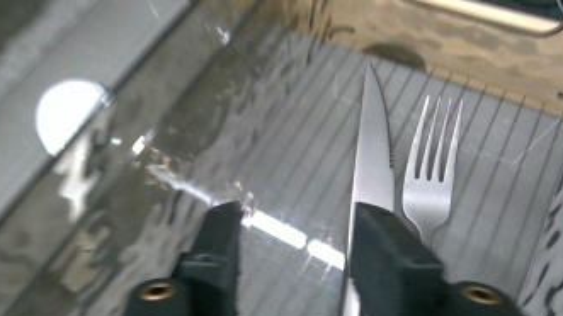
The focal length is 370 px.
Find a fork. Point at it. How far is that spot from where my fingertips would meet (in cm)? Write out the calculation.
Where the fingertips would meet: pixel (289, 225), depth ≈ 11.2 cm
Fork: pixel (429, 180), depth ≈ 18.7 cm
Ahead = object depth − fingertip depth = 18.7 − 11.2 = 7.5 cm
Right of the fingertips ≈ 7.7 cm
Down from the fingertips ≈ -1.8 cm
Straight-line distance = √(ahead² + right² + down²) = √(7.5² + 7.7² + (-1.8)²) = 10.9 cm
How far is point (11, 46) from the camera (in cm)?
26.3
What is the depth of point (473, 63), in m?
0.206
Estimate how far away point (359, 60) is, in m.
0.227
